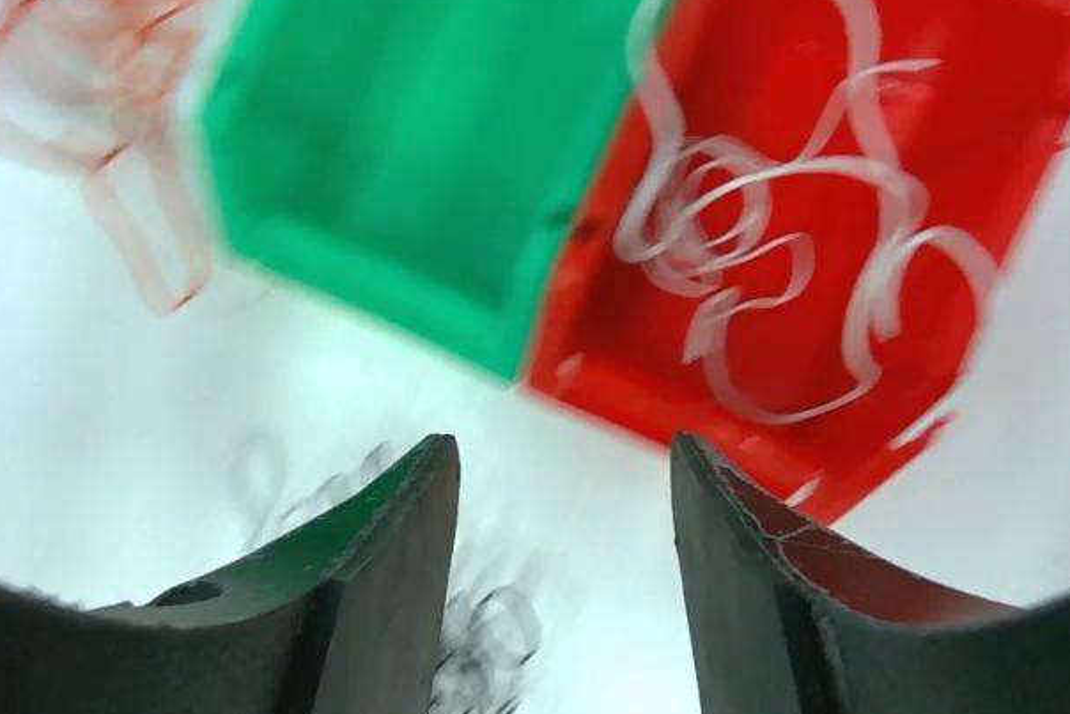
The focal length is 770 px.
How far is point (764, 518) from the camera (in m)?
0.098
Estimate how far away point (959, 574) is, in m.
0.293
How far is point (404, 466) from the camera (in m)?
0.123
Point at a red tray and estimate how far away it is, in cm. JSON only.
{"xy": [982, 11], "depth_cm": 23.0}
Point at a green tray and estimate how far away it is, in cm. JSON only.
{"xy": [418, 96], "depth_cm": 30.8}
